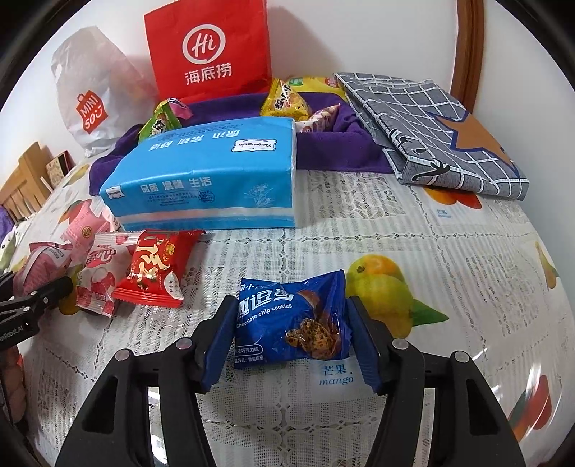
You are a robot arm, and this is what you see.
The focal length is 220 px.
Find the distance between the spot at pixel (x=124, y=107) and the camera. In m, please. Digits only. 0.282
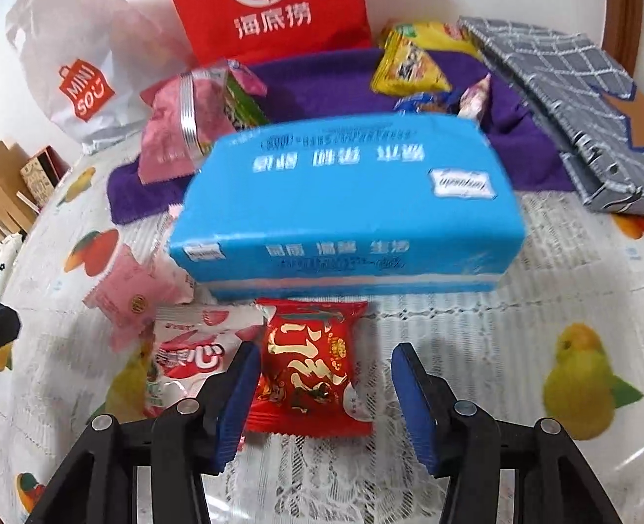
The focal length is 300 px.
Find the distance between the spot at pixel (x=514, y=82) and the camera. In m, please. Digits only. 0.214
